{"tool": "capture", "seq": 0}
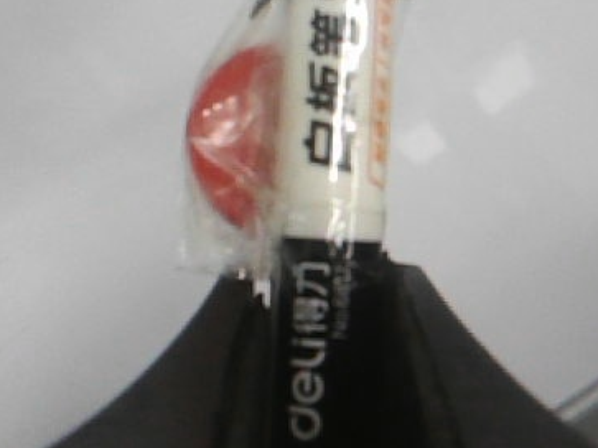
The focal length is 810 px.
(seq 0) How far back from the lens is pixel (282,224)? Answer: It's about 4.3 inches away.
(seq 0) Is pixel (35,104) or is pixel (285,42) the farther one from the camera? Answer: Pixel (35,104) is further away.
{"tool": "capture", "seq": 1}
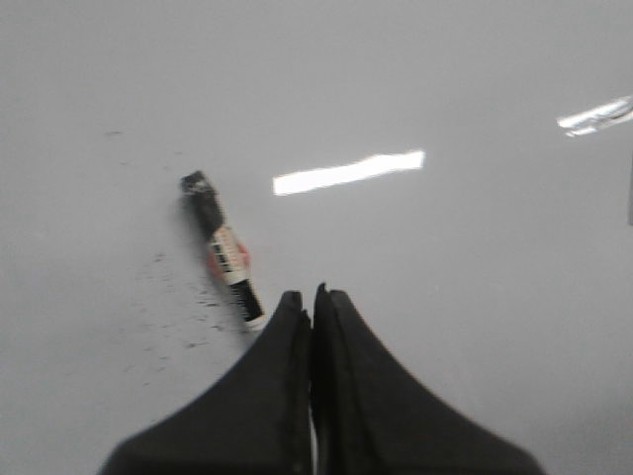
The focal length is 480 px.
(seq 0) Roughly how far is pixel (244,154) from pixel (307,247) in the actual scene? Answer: Roughly 0.6 inches.
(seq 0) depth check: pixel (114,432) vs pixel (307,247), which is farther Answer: Looks like pixel (307,247).
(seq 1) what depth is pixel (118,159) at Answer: 13.6 inches from the camera.
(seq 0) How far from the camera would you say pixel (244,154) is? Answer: The camera is 4.4 inches from pixel (244,154).
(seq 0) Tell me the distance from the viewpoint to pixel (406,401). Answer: Estimated at 3.7 inches.
